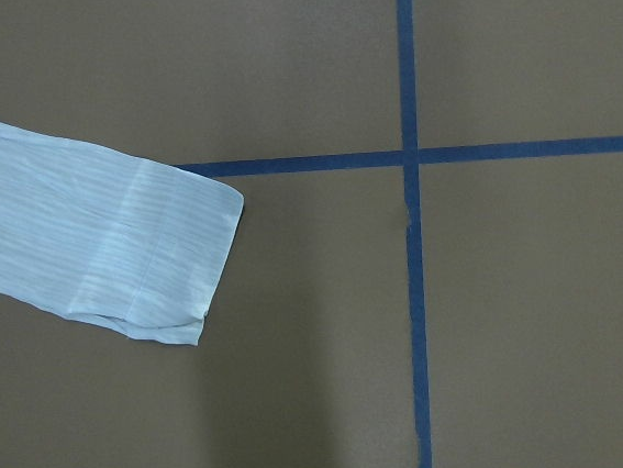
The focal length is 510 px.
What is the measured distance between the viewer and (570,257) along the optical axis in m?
0.33

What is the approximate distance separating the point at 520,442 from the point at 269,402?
16.5cm

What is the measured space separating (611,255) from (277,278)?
0.21m

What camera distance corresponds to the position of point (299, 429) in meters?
0.34

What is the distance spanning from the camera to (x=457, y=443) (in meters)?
0.33

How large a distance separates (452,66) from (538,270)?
143 mm

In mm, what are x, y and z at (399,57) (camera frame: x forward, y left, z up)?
(335, -58, 116)

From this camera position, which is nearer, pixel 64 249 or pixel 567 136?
pixel 567 136

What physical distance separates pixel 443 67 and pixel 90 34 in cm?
24.4

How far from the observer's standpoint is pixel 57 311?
1.161 ft

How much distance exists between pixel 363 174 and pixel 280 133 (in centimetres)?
6.2

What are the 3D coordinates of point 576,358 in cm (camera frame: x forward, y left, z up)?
(32.8, -16.9, -8.0)

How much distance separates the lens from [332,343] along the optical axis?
1.116ft

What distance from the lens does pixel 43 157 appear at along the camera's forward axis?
0.35m

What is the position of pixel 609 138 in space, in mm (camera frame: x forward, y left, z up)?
(324, -188, 60)

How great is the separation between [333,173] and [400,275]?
0.265 feet

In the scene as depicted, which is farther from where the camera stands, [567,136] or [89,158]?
[89,158]

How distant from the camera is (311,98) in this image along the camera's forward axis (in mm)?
340

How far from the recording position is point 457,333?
1.094ft

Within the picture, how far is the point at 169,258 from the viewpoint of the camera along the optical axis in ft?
1.14

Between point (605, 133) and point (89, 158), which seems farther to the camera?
point (89, 158)
